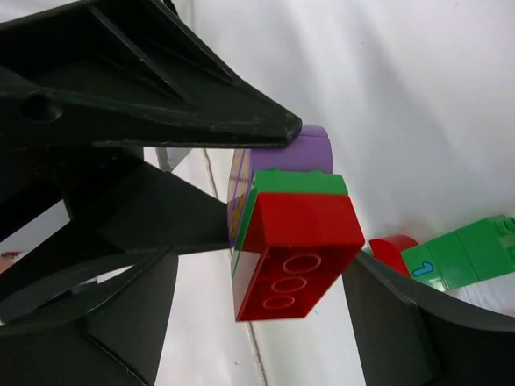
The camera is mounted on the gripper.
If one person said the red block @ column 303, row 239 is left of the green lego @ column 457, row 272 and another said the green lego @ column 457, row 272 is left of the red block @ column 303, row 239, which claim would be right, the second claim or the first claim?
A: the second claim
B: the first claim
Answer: B
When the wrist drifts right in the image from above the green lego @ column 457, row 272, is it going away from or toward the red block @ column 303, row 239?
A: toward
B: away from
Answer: B
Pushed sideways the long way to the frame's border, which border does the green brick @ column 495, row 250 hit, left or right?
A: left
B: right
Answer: A
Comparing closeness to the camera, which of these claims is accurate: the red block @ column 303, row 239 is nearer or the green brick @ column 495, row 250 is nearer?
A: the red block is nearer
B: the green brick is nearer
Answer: A
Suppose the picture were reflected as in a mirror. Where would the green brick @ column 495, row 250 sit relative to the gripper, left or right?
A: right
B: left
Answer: B
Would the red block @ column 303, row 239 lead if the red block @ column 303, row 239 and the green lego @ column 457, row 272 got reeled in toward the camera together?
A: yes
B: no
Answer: A
